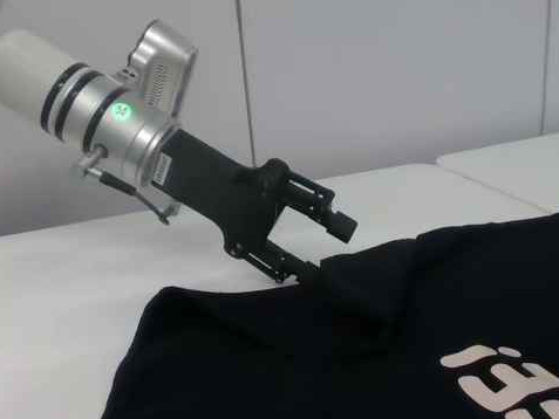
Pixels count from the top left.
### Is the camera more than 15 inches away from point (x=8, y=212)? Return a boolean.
True

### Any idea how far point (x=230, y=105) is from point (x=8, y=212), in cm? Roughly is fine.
Around 27 centimetres.

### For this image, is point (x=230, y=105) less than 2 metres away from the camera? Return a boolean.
True

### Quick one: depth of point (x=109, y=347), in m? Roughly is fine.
Looks like 0.50 metres.

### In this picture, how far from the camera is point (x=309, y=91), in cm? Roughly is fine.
It's about 83 centimetres away.

